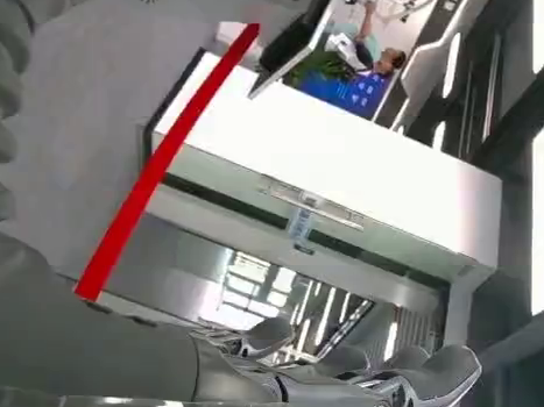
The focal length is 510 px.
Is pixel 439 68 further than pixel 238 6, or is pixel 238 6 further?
pixel 439 68

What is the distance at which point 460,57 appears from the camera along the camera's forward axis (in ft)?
21.931

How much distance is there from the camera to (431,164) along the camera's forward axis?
3.979 metres

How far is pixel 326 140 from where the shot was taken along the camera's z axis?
3.852 meters

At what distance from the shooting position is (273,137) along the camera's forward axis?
12.270ft

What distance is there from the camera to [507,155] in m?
4.180

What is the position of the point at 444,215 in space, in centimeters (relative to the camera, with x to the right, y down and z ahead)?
(131.9, 9.1, 371.9)

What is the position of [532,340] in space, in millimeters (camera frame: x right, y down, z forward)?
(1608, 846, 2872)

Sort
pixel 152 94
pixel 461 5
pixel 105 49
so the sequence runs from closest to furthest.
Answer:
pixel 105 49 → pixel 152 94 → pixel 461 5

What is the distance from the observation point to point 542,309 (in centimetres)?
260.7

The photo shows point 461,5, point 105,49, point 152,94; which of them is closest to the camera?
point 105,49

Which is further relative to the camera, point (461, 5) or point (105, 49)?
point (461, 5)

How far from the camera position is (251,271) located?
455.4cm

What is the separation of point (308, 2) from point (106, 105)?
1.764 meters

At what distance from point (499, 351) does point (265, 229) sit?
2.059 meters

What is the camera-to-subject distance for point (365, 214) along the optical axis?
357.6cm

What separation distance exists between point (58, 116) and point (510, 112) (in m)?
3.460

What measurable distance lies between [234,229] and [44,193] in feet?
5.956

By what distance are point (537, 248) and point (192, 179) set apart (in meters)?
2.487

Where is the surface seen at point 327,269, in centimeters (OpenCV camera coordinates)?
(48.3, 56.0, 425.7)

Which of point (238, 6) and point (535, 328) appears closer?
point (238, 6)

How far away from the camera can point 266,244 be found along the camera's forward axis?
4.272 m

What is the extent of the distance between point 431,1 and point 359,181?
4.147 meters
